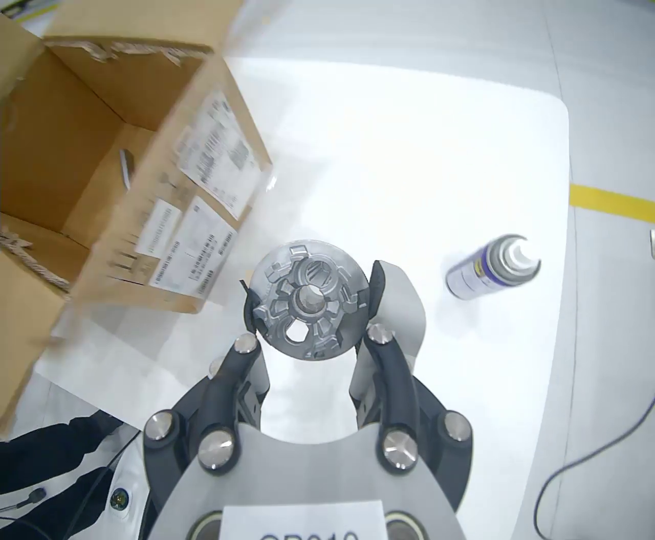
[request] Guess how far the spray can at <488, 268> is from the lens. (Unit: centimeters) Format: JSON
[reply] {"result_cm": 20.2}
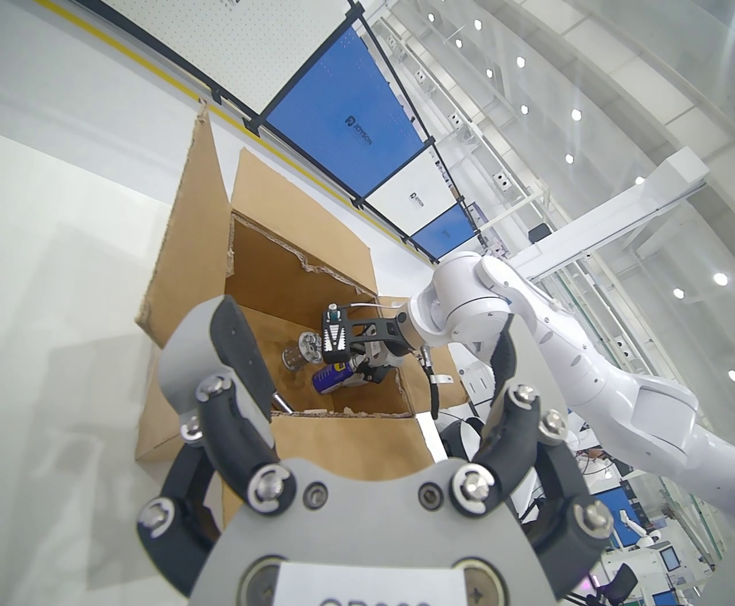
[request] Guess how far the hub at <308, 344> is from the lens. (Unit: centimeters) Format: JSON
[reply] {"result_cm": 45.2}
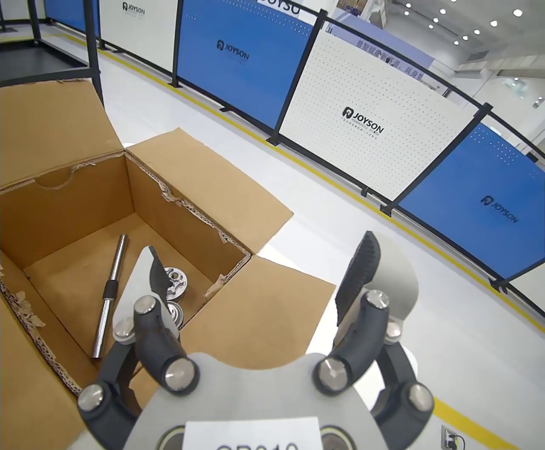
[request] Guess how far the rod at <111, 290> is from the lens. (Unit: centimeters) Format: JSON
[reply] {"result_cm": 33.9}
